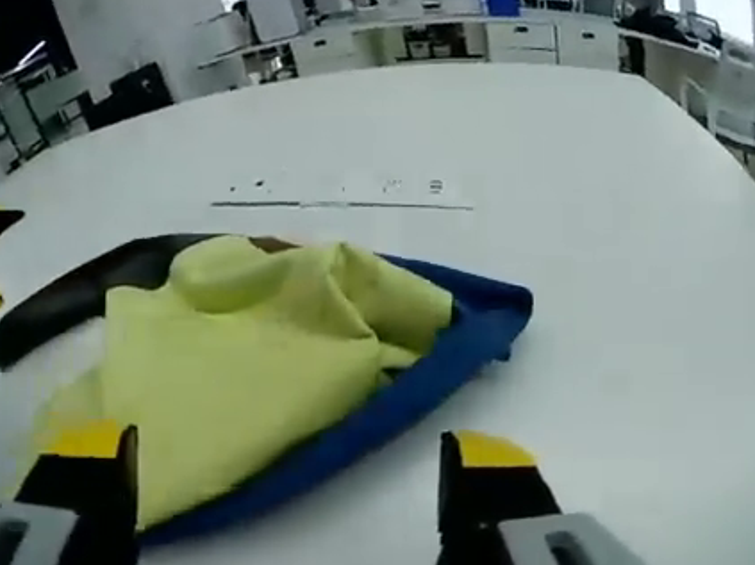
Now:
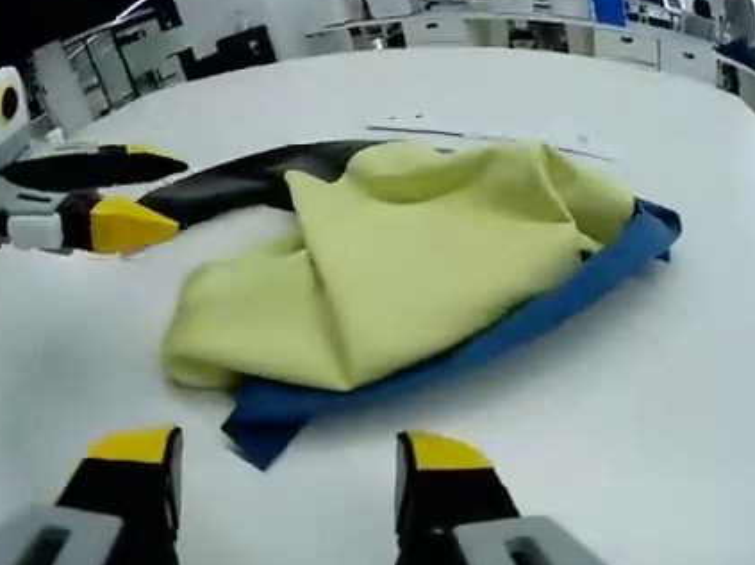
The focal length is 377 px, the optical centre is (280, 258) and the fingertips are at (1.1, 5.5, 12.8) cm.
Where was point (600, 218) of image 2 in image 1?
[409, 328]
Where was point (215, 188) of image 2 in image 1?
[62, 301]
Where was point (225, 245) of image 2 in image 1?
[71, 364]
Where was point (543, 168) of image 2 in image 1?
[335, 279]
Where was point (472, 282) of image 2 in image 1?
[259, 418]
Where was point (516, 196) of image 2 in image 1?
[313, 311]
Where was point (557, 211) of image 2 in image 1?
[355, 326]
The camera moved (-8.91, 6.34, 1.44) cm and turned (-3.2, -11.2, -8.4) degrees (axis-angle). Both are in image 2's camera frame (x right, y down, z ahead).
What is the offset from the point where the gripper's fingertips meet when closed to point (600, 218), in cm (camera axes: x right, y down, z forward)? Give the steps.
Match in image 1: (409, 328)
Lens distortion: too large to triangulate
Estimated depth ≈ 16.0 cm
Right of the camera ≈ 18.7 cm
Down from the camera ≈ -2.3 cm
Offset = (right, down, depth) - fingertips = (18.7, -2.3, 16.0) - (1.1, 5.5, 12.8) = (17.6, -7.8, 3.2) cm
Would the fingertips close on that exact spot? no
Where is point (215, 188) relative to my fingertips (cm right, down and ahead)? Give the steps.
Match in image 1: (62, 301)
Lens distortion: too large to triangulate
Estimated depth ≈ 35.3 cm
Right of the camera ≈ -6.3 cm
Down from the camera ≈ -6.7 cm
Offset = (right, down, depth) - fingertips = (-6.3, -6.7, 35.3) - (1.1, 5.5, 12.8) = (-7.4, -12.2, 22.5) cm
Would the fingertips close on that exact spot? no
